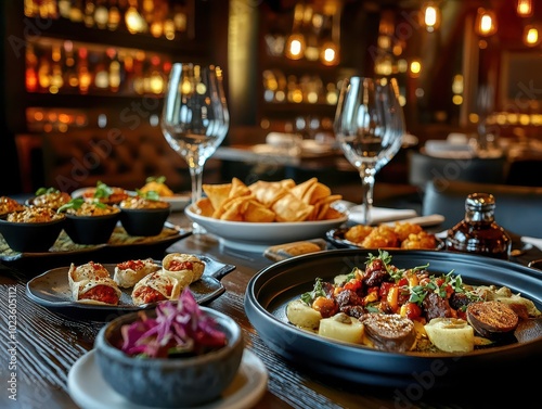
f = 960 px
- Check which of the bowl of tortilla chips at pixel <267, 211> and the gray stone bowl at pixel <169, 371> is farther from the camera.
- That's the bowl of tortilla chips.
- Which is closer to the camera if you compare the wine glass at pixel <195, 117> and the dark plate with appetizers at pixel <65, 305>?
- the dark plate with appetizers
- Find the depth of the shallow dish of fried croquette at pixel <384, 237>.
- The camera is 1.26 metres from the shallow dish of fried croquette at pixel <384, 237>.
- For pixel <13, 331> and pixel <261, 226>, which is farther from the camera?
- The farther one is pixel <261, 226>.
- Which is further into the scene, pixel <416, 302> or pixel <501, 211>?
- Pixel <501, 211> is deeper.
